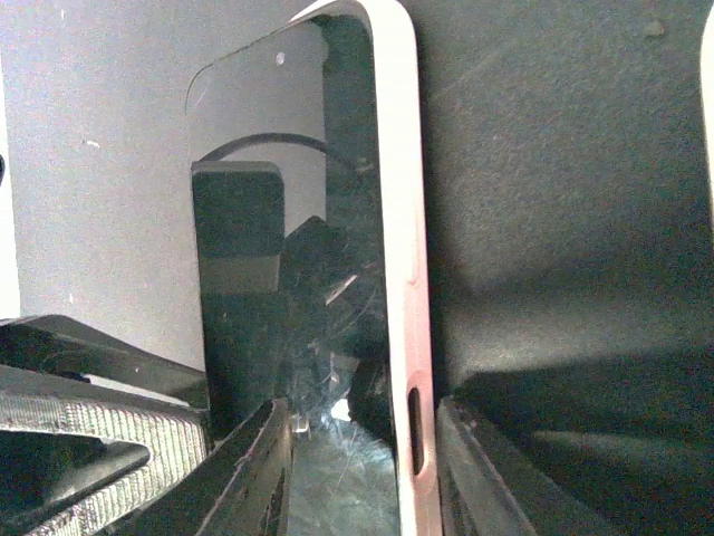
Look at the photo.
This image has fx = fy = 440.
alignment move for the phone at [306, 131]? I need it in millimeters. Answer: left by 14 mm and up by 56 mm
Is the gripper going to be short of the phone at [306, 131] even after moving 70 mm in the direction it points? Answer: no
